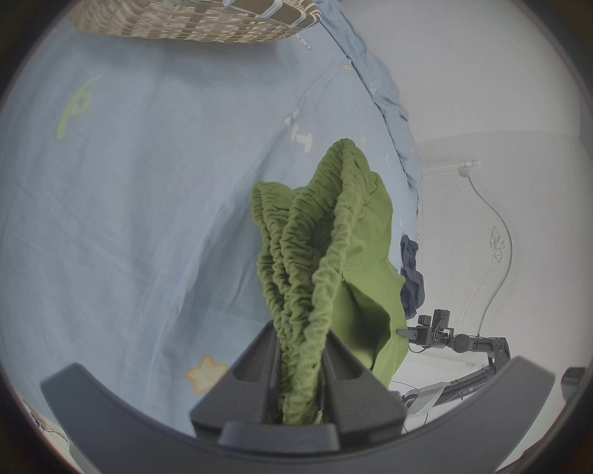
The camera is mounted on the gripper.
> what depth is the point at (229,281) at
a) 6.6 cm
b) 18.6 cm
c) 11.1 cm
c)
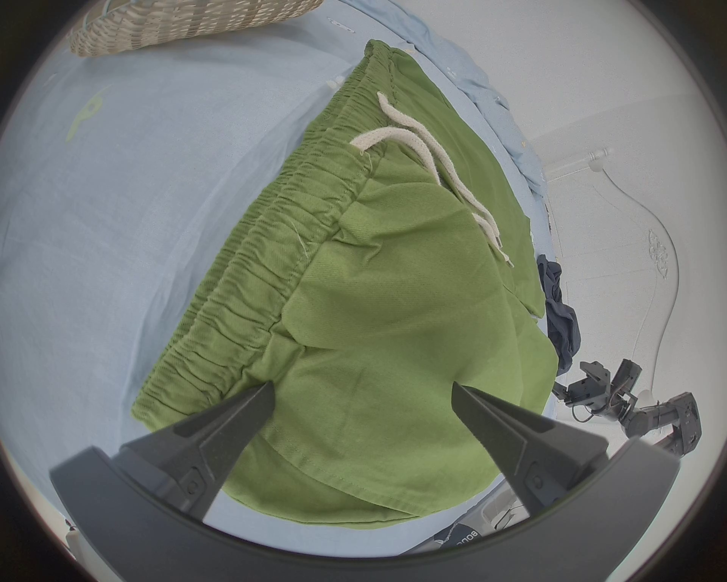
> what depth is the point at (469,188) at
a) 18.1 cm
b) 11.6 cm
a)
